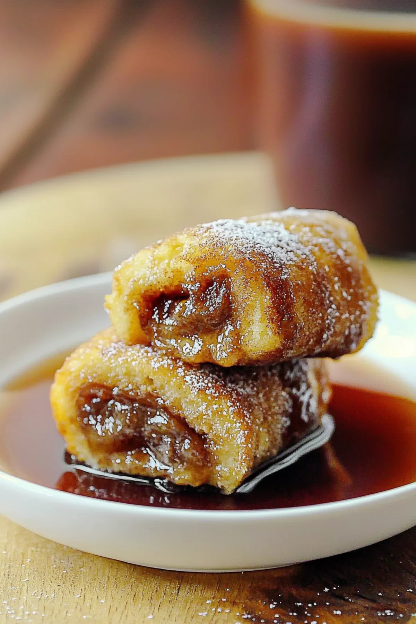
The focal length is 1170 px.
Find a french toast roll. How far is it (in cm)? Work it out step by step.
Position in the image: (181, 412)
Edge pixels: (52, 407), (320, 418)
Span in the image = sqrt((320 - 52)^2 + (418 - 407)^2) = 268 px
True span ≈ 7.3 cm
Depth = focal length * true span / span in the image = 1170 * 7.3 / 268 = 31.9 cm
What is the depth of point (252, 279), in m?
0.300
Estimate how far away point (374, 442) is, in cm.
33.8
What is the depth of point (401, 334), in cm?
40.3
